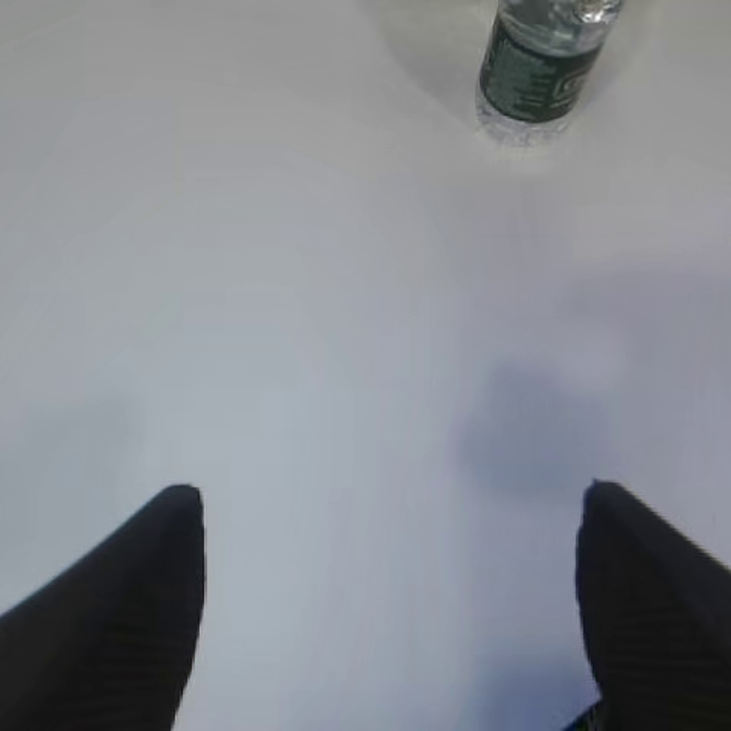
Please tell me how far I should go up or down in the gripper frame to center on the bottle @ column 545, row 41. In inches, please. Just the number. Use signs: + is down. -3.0
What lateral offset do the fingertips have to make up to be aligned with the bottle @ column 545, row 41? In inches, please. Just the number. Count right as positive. 3.1
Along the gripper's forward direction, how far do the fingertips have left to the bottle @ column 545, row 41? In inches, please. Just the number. 11.8
